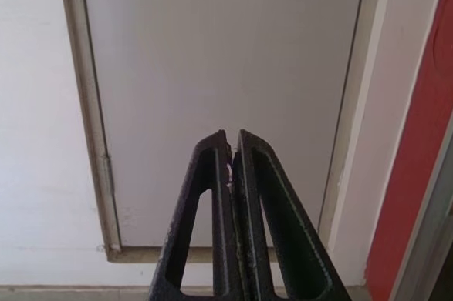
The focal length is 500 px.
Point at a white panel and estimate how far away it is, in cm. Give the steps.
Location: (224, 40)
Edges: (96, 65), (347, 65)
Apparent span = 347 - 96 = 251 px
Physical span ~ 51.1 cm
Distance from the camera = focal length * physical span / apparent span = 500 * 51.1 / 251 = 101.8 cm
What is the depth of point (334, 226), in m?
1.249
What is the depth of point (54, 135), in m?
1.106
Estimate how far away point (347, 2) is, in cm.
93.2
